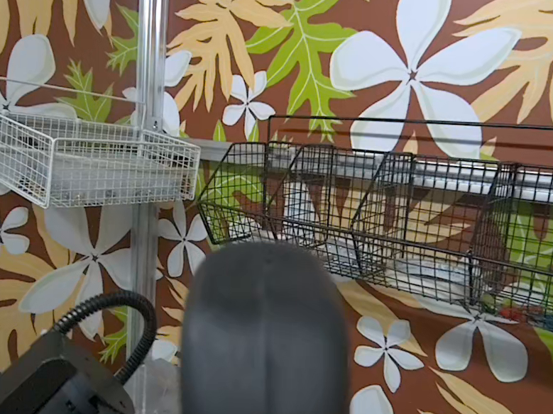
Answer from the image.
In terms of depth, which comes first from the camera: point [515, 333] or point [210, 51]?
point [515, 333]
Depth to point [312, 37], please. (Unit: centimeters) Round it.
69
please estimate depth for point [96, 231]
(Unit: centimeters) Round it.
83
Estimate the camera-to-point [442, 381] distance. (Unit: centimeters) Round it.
62
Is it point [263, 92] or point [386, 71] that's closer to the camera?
point [386, 71]
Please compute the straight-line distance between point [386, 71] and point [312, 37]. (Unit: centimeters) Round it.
12
